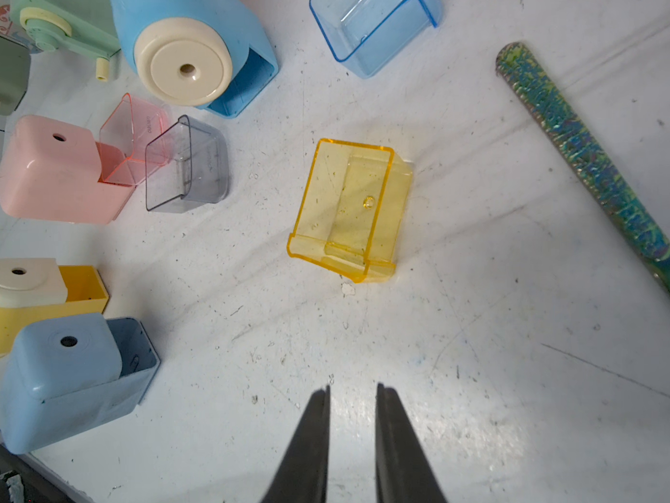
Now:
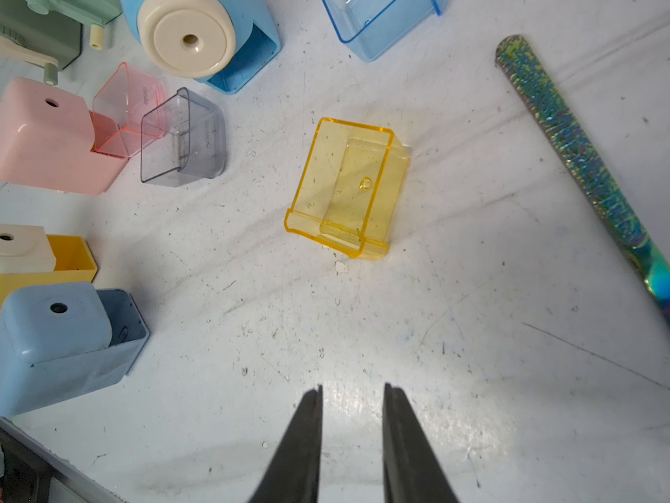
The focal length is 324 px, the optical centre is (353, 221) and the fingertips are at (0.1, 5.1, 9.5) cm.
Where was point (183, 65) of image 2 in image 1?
[180, 94]
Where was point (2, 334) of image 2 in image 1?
[14, 371]
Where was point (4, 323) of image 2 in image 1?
[15, 359]
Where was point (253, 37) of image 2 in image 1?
[251, 61]
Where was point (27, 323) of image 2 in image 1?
[38, 358]
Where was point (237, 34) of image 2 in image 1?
[233, 60]
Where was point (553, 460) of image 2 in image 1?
[584, 494]
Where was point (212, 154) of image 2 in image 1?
[215, 178]
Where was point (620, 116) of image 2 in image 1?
[633, 120]
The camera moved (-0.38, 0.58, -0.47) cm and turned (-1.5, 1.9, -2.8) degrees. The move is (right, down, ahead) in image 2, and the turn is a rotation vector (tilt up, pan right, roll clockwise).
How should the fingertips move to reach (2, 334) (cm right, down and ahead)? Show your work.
Same point in image 1: (14, 371)
Lens distortion: small, but non-square pixels can throw off triangulation
Depth ≈ 20.3 cm
Right of the camera ≈ -22.0 cm
Down from the camera ≈ 6.6 cm
Offset = (right, down, depth) - fingertips = (-22.0, 6.6, 20.3) - (0.1, 5.1, 9.5) = (-22.1, 1.5, 10.8) cm
Would the fingertips close on that exact spot? no
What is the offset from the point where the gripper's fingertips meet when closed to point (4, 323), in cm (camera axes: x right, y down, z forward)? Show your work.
Same point in image 1: (15, 359)
Lens distortion: small
Without the rotation = (15, 359) rotated by (1.5, -1.9, 2.8) degrees = (-11, 337)
Disparity in x = -11 - 4 = -15 px
Pixels from centre = -11 - 353 = -364 px
Depth = (focal length × move right - pixels from centre × move ahead) / disparity = (324 × (-0.38) - (-364) × (-0.47)) / (-15) = (-123.12 - 171.08) / (-15) = -294.2 / (-15) = 19.6 cm
Right of the camera ≈ -21.2 cm
Down from the camera ≈ 5.7 cm
Offset = (right, down, depth) - fingertips = (-21.2, 5.7, 19.6) - (0.1, 5.1, 9.5) = (-21.3, 0.6, 10.1) cm
Would the fingertips close on that exact spot? no
